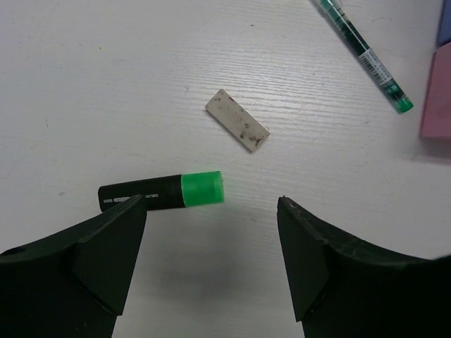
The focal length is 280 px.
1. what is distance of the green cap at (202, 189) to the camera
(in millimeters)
223 millimeters
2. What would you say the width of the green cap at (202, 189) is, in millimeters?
33 millimeters
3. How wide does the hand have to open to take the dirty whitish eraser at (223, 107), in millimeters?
19 millimeters
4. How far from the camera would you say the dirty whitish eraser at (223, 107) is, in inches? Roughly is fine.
9 inches
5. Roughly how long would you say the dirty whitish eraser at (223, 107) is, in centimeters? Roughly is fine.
5 centimeters
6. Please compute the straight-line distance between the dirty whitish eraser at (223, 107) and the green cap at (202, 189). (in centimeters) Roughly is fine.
7 centimeters
